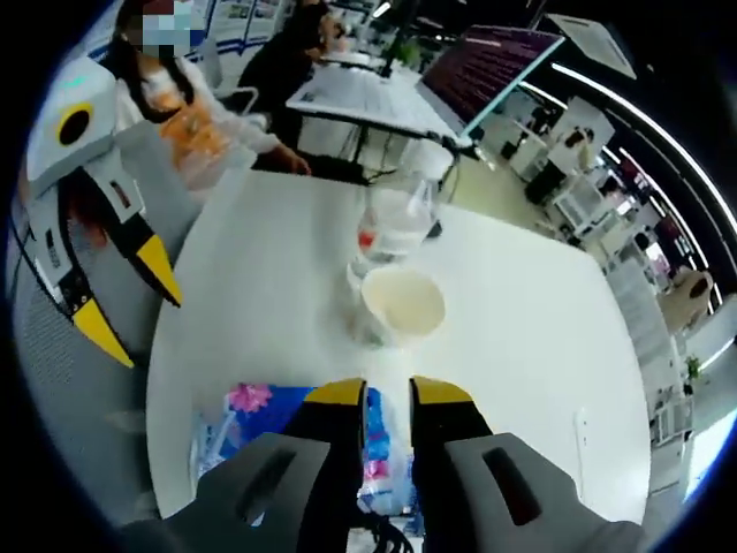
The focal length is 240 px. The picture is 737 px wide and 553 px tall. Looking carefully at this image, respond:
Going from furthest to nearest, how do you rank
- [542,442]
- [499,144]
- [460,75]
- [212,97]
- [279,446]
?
[499,144], [212,97], [460,75], [542,442], [279,446]

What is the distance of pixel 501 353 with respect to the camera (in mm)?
291

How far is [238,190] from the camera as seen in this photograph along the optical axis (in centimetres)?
30.9

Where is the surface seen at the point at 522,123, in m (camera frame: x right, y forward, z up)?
(2.408, 3.091, 2.484)

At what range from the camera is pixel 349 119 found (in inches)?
10.49

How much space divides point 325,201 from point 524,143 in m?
4.068

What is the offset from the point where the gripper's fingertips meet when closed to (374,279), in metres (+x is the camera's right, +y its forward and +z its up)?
(-0.016, 0.070, 0.048)

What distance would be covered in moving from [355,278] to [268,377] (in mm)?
140

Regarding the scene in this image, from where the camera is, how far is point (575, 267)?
0.557 meters

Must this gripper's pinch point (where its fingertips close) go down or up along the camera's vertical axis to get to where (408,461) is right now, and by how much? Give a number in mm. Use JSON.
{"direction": "down", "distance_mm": 116}

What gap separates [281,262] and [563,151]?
342.7 centimetres

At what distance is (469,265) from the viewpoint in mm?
373

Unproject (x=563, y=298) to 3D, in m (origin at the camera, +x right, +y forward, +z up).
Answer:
(0.409, 0.432, -0.064)

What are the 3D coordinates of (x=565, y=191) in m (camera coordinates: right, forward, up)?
(2.161, 2.138, 0.912)

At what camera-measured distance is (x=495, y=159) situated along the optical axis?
11.112 feet

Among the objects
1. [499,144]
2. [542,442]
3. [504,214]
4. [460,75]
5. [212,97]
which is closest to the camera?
[542,442]

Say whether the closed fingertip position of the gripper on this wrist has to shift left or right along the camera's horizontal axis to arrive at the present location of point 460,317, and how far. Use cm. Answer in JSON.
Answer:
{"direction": "right", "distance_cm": 9.3}

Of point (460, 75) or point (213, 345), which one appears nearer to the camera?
point (213, 345)

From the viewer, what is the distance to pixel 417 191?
177 mm

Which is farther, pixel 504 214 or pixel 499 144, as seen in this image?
pixel 499 144

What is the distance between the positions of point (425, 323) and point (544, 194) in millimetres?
3337

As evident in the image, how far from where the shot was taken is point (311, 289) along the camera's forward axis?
0.850 ft

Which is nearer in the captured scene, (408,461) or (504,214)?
(408,461)

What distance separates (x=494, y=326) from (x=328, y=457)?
31.6 centimetres

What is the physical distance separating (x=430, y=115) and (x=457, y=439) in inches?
15.65

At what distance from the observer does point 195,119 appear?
375 mm

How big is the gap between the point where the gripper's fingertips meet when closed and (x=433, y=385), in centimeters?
3.6
